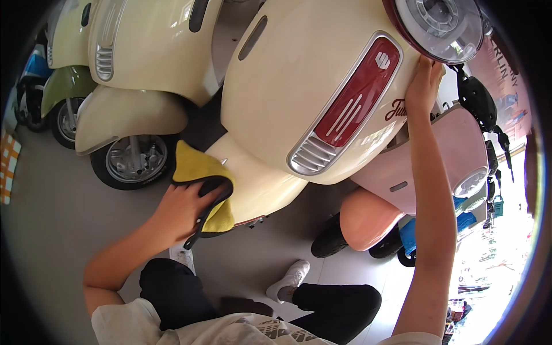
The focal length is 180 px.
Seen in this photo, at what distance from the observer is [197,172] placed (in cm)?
31.7

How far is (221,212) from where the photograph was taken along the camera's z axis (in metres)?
0.320

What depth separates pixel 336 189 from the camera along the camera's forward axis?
0.926 meters

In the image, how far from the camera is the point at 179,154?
0.367 metres

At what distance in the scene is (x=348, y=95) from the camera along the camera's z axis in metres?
0.207

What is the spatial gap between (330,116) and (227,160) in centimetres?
23.1

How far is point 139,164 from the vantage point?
0.489m

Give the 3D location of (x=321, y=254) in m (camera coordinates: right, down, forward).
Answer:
(0.234, 0.353, 0.705)

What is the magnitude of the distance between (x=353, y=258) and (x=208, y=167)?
41.64 inches

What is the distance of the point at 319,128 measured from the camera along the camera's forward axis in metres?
0.247

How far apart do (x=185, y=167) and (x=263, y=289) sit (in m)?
0.723

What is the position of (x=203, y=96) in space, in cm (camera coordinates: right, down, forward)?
(-21.3, -25.3, 50.9)

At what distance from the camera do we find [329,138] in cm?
25.4

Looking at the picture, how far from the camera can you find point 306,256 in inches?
33.79

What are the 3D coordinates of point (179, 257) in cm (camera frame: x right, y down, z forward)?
(-37.4, 34.6, 61.4)
